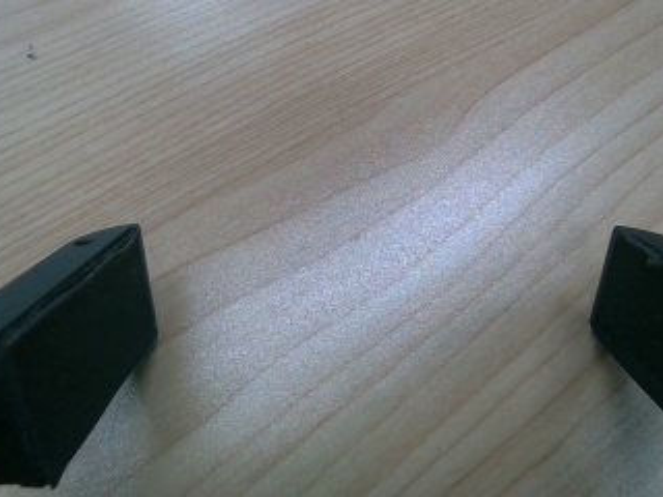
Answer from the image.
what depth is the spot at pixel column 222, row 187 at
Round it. About 4in
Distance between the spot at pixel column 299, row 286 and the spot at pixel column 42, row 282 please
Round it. About 2in
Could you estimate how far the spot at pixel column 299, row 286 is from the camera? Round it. About 4in
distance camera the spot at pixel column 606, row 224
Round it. About 4in
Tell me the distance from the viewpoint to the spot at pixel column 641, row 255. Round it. About 3in
